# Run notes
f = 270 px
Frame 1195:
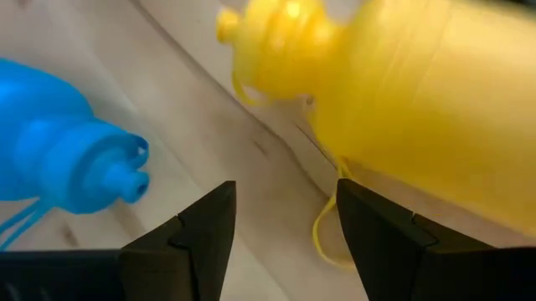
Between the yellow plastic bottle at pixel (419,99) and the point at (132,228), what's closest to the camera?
yellow plastic bottle at pixel (419,99)
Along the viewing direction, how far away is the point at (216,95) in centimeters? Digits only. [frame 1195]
17.5
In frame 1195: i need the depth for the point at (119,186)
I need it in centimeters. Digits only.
13.2
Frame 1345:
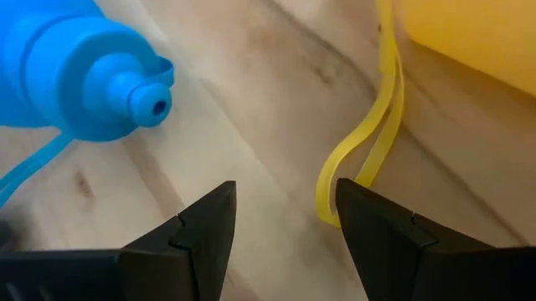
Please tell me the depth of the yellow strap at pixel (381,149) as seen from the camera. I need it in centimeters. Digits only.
11.0
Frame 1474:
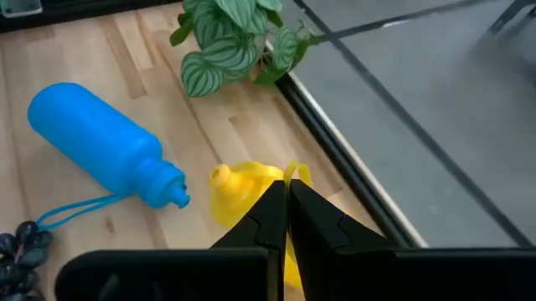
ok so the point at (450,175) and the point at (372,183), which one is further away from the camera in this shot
point at (450,175)
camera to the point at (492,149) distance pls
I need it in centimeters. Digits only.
158.8
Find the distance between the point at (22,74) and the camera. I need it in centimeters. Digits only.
38.5
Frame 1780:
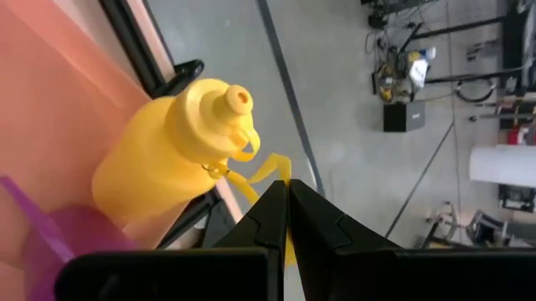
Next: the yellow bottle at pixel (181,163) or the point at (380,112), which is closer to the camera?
yellow bottle at pixel (181,163)
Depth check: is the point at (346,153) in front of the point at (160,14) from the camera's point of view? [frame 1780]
No
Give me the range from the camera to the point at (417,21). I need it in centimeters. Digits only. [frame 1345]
9.9
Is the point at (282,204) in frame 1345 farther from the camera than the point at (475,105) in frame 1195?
Yes
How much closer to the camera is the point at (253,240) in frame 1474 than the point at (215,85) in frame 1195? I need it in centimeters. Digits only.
11.4
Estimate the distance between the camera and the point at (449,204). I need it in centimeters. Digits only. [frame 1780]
449.1
